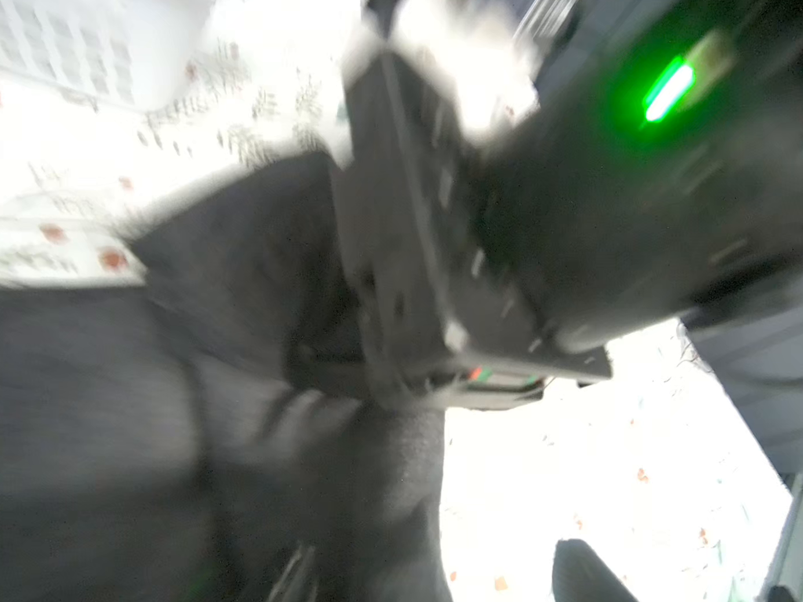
[INFO] up/down move to align with the white perforated plastic basket at (107, 46) (tool frame): Up: 0.123 m.
[INFO] the white perforated plastic basket at (107, 46) lateral position vs fingertips: Left: 0.161 m.
[INFO] the white perforated plastic basket at (107, 46) depth value: 0.195 m.
